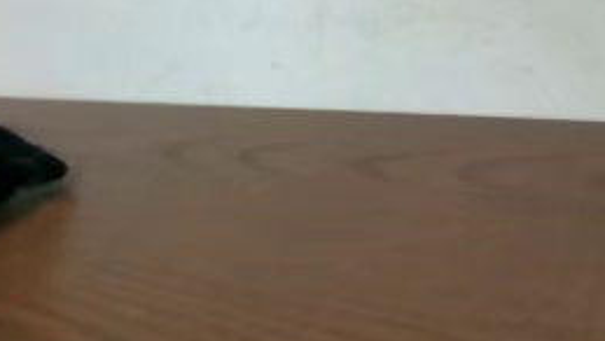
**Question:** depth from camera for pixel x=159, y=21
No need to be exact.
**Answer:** I'd estimate 0.79 metres.

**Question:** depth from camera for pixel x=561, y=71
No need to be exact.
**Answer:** I'd estimate 0.59 metres.

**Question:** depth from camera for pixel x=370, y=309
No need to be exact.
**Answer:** I'd estimate 0.43 metres.

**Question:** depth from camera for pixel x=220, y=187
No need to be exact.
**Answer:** I'd estimate 0.62 metres.

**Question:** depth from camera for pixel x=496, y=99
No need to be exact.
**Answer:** I'd estimate 0.63 metres.

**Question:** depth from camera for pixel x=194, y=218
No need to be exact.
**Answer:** I'd estimate 0.58 metres.

